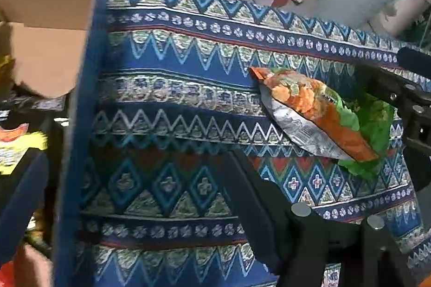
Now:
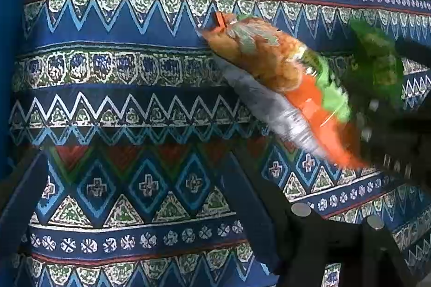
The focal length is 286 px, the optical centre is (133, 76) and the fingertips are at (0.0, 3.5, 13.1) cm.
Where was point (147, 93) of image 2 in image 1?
[208, 116]
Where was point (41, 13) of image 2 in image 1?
[126, 42]
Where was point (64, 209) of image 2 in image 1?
[139, 201]
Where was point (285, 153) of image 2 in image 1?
[301, 171]
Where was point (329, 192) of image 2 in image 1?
[332, 206]
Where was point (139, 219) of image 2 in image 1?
[196, 212]
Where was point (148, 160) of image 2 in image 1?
[205, 166]
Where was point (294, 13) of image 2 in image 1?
[313, 66]
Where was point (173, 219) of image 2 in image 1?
[220, 215]
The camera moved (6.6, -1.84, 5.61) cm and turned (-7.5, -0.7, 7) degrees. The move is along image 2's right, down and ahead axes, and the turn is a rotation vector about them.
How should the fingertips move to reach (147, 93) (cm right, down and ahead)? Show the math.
Same point in image 1: (208, 116)
Lens distortion: small
Corrected for the turn = (208, 116) rotated by (7.5, 0.7, -7) degrees = (213, 69)
Shift in x = 213 - 147 = 66 px
Pixels from centre = 213 - 133 = 80 px
Depth = (focal length * move right - pixels from centre * move ahead) / shift = (286 * 6.6 - 80 * 5.61) / 66 = (1887.6 - 448.8) / 66 = 1438.8 / 66 = 21.8 cm
Right of the camera = (x - centre x) * depth / focal length = (147 - 133) * 21.8 / 286 = 1.1 cm
Down from the camera = (y - centre y) * depth / focal length = (93 - 76) * 21.8 / 286 = 1.3 cm
From the fingertips = (right, down, depth) - fingertips = (1.1, 1.3, 21.8) - (0.0, 3.5, 13.1) = (1.1, -2.2, 8.7) cm
If I closed now, would that point be between the fingertips? no
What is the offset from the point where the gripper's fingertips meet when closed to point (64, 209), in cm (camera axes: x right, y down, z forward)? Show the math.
Same point in image 1: (139, 201)
Lens distortion: too large to triangulate
Estimated depth ≈ 17.6 cm
Right of the camera ≈ -4.8 cm
Down from the camera ≈ 9.2 cm
From the fingertips = (right, down, depth) - fingertips = (-4.8, 9.2, 17.6) - (0.0, 3.5, 13.1) = (-4.8, 5.7, 4.5) cm
If I closed now, would that point be between the fingertips? no
